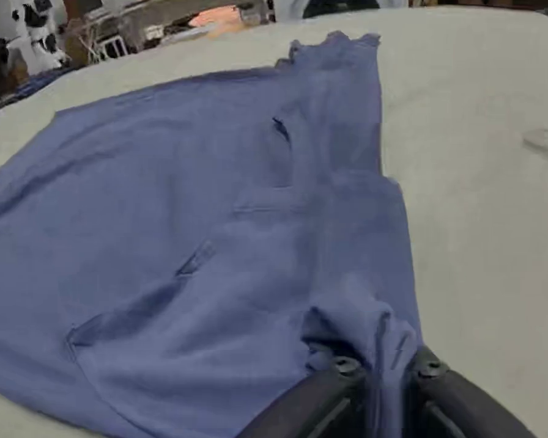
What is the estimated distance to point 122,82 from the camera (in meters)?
0.697

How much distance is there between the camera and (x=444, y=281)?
0.520 ft

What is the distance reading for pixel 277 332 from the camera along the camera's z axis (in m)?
0.134

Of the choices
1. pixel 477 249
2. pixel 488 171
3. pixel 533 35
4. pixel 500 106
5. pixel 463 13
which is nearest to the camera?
pixel 477 249

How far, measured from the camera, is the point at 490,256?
160mm

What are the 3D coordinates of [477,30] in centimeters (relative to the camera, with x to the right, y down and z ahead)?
(39.8, -40.0, 56.0)

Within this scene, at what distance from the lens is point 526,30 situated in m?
0.544

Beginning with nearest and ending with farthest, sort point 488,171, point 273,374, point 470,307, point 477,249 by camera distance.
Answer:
point 273,374 → point 470,307 → point 477,249 → point 488,171

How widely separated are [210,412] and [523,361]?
0.425 ft

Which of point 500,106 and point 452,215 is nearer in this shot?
point 452,215

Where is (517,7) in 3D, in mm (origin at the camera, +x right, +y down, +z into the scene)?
(1403, -1334, 1481)

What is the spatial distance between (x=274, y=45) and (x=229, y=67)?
150mm

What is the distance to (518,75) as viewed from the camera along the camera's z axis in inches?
13.46

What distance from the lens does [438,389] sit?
7.7cm

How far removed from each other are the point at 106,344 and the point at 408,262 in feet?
0.504

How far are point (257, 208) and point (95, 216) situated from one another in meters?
0.125

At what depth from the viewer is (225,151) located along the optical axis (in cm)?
29.3

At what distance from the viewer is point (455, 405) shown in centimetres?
7.2

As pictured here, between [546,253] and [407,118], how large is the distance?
0.192m

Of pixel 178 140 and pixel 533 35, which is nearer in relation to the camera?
pixel 178 140

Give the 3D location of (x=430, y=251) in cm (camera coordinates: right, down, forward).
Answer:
(8.5, 1.9, 17.6)
